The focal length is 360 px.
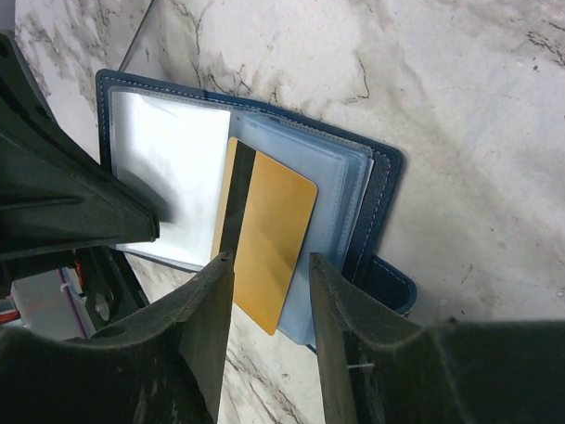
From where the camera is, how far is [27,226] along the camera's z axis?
17.2 cm

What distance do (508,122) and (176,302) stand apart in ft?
0.35

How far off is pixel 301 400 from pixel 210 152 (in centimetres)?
13.9

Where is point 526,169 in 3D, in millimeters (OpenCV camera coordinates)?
(71, -12, 104)

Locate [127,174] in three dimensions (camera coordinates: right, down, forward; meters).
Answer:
(-0.079, -0.019, 0.187)

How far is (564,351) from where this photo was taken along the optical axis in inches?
1.22

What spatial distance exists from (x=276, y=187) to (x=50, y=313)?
0.56m

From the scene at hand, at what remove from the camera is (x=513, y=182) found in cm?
10.7

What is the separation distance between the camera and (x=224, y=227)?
0.613ft

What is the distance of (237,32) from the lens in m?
0.17

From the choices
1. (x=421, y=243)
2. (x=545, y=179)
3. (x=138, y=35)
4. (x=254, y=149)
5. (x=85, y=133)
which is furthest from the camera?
(x=85, y=133)

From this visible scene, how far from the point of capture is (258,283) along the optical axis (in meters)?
0.18

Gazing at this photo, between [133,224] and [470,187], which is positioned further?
[133,224]

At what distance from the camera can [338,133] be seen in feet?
0.47

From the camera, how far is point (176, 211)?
19.1 cm

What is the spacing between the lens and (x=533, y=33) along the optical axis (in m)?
0.10

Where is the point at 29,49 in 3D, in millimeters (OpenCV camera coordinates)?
(-276, -177, 393)

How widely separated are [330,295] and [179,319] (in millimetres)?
39

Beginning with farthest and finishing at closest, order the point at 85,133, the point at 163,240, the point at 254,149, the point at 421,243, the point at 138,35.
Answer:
the point at 85,133, the point at 138,35, the point at 163,240, the point at 254,149, the point at 421,243

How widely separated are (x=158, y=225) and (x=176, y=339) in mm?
123

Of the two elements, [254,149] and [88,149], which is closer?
[254,149]

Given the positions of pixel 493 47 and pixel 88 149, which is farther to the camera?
pixel 88 149
